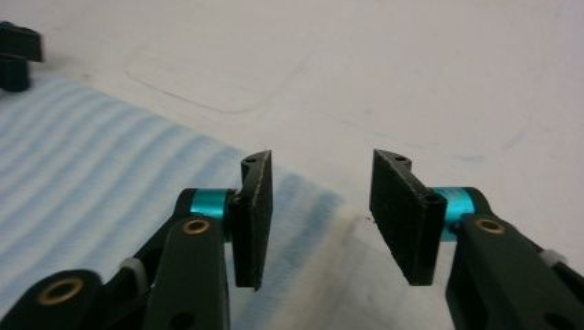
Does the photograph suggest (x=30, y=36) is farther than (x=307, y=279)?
Yes

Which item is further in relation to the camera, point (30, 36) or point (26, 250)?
point (30, 36)

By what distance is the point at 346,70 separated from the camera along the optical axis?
0.635 feet

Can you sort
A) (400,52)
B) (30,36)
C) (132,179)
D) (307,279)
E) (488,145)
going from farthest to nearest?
(30,36) > (400,52) > (132,179) > (488,145) > (307,279)

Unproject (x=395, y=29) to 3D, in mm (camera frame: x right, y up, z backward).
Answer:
(73, 95, -210)

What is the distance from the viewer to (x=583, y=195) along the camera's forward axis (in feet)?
0.410

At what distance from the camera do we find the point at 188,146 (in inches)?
6.95

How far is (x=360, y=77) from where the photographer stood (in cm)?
18.8

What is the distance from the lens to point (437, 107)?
0.539 ft

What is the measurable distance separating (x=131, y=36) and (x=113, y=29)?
0.031 metres

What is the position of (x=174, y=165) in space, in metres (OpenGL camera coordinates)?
(-0.066, -0.001, -0.169)

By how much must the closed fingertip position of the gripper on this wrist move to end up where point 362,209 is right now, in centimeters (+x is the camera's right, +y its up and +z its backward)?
(2.4, -1.4, -2.5)

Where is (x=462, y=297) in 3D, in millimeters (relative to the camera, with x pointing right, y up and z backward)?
(39, -30, -67)

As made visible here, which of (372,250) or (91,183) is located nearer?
(372,250)

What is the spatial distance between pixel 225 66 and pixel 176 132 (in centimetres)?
6.5

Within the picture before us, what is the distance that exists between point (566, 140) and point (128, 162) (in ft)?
0.752

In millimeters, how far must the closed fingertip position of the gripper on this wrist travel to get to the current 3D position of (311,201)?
33

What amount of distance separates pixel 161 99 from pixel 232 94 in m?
0.052

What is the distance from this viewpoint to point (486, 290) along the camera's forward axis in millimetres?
55

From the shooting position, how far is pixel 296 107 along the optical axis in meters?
0.182

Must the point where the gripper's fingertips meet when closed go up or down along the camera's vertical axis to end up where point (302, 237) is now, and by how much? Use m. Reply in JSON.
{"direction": "down", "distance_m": 0.026}

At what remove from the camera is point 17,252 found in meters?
0.154

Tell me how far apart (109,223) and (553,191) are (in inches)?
8.25

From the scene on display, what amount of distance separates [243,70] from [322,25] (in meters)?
0.072

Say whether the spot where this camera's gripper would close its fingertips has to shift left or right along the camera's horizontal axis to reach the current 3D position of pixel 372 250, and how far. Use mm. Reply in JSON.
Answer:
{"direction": "right", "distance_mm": 25}

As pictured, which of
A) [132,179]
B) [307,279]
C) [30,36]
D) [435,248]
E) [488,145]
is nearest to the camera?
[435,248]

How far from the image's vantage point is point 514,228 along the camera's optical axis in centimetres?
6.5
